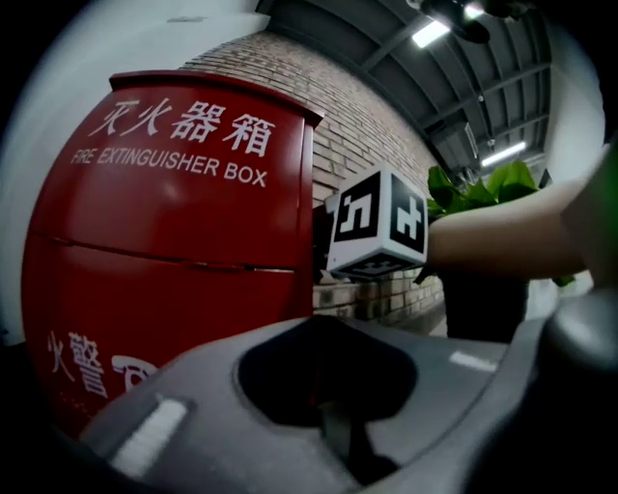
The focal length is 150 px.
Depth reading at point (205, 315)? No need to be exact. Use a full sentence.
Answer: The distance between the lens and point (205, 315) is 86 mm.
I need to know which is nearer the camera, point (270, 260) or point (387, 239). Use a full sentence.
Answer: For point (270, 260) versus point (387, 239), closer to the camera is point (387, 239).
How far into the scene is point (289, 295), counting from the camera? No need to be exact. Use a full sentence.
Answer: The range from the camera to point (289, 295) is 122 mm.
Which is farther from the spot the photo was taken from, point (266, 220) or point (185, 233)? Use a full sentence.
Answer: Comparing point (266, 220) with point (185, 233), the object at greater depth is point (266, 220).
Say the depth of point (193, 195). No need to be exact. Use a full sentence.
Answer: Point (193, 195) is at a depth of 94 mm.
How far would I have to move to get from point (289, 295) to point (266, 220) in a straight line? No need to be exact. Use a full sentence.
Answer: The real-world distance between point (289, 295) and point (266, 220) is approximately 69 mm.
